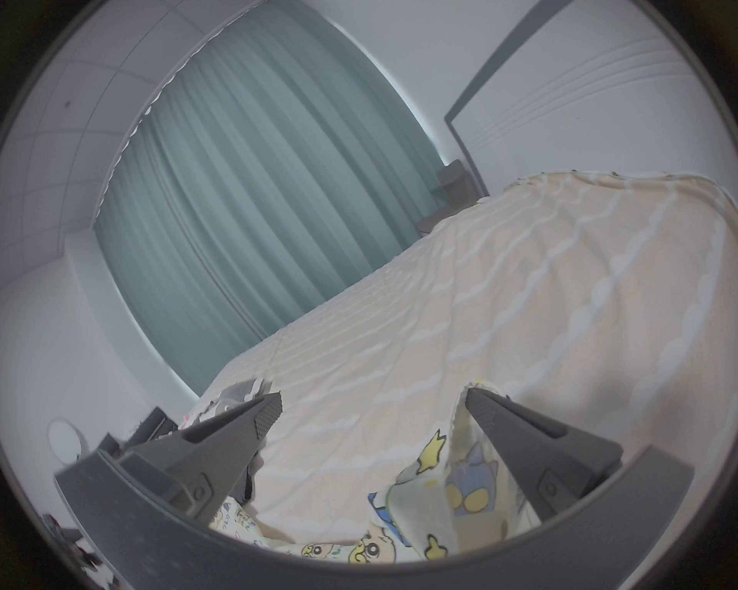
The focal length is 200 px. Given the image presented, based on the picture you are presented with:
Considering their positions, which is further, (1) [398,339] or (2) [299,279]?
(2) [299,279]

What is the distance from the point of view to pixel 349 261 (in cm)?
125.3

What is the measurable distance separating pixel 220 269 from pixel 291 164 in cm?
89.9

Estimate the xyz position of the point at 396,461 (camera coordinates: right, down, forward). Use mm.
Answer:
(28, 168, 164)

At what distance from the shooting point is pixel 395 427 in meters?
0.201

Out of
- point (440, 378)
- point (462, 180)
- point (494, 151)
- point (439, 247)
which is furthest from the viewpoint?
point (462, 180)

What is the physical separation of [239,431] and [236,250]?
1.488 metres

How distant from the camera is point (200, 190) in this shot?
1048 millimetres

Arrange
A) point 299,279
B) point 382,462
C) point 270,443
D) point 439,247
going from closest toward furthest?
point 382,462 → point 270,443 → point 439,247 → point 299,279

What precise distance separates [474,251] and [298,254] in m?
1.138

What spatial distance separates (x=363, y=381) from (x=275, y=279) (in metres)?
1.179

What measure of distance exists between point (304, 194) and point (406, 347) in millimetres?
1144

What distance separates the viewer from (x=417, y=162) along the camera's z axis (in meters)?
1.087

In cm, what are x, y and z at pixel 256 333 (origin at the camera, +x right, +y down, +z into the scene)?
(-88.8, 30.0, 142.8)

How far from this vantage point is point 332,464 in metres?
0.197

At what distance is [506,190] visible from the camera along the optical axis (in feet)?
1.479

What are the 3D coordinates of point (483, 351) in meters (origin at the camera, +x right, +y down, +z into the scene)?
(0.126, 0.062, 0.194)

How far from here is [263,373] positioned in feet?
2.106

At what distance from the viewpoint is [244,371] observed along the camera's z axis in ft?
2.664

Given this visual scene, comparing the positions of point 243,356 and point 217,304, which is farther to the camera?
point 217,304

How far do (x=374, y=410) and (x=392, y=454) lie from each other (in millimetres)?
68

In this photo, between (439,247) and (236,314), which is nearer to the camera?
(439,247)

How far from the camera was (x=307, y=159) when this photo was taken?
1.018m
